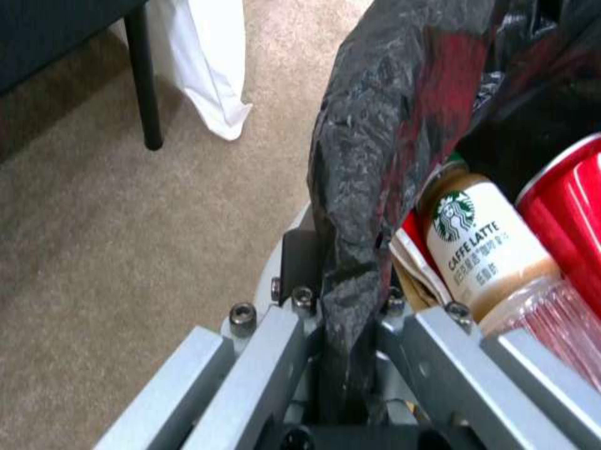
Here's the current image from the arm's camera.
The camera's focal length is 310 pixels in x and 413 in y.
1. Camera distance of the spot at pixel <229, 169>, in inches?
Approx. 18.6 in.
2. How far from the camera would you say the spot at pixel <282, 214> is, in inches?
Approx. 18.4 in.
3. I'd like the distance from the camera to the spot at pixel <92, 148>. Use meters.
Approx. 0.427 m.
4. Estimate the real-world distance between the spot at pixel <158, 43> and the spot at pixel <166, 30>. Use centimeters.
Approx. 3.4 cm.
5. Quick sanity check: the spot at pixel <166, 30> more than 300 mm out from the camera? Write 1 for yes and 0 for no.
1
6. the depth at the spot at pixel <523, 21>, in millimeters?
Approx. 133 mm.
